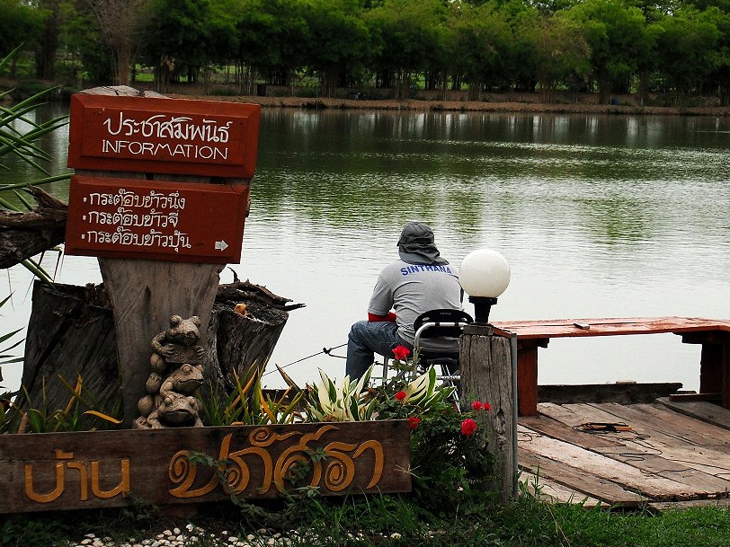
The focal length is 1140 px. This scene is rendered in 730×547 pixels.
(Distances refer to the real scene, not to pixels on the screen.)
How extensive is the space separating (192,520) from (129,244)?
1.14 metres

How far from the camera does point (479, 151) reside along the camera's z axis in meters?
38.3

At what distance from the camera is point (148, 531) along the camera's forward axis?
432 cm

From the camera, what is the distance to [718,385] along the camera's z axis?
8.03m

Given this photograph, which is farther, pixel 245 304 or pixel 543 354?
pixel 543 354

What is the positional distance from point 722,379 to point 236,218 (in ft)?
14.8

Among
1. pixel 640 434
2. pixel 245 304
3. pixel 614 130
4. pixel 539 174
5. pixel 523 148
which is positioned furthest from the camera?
pixel 614 130

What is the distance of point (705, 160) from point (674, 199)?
14.6 metres

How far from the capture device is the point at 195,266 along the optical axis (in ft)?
15.7

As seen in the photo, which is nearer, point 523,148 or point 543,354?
point 543,354

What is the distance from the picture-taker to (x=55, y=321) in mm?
5032

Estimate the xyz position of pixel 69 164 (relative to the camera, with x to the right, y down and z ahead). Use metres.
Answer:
(-1.21, -0.45, 4.73)

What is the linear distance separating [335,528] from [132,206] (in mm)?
1548

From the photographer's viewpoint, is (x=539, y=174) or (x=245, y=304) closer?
(x=245, y=304)

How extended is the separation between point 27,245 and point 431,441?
77.8 inches

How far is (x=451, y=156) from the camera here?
114 feet

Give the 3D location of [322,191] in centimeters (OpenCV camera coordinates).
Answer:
(-85, -163, 2283)

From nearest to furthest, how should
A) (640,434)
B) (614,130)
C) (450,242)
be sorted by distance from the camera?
(640,434)
(450,242)
(614,130)

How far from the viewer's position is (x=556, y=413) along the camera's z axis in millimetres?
7253

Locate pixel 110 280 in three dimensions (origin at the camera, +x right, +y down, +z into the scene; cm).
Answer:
(-105, 3, 473)

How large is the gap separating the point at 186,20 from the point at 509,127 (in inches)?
994

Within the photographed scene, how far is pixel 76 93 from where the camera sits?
4.71 metres

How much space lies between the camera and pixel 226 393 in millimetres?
5028
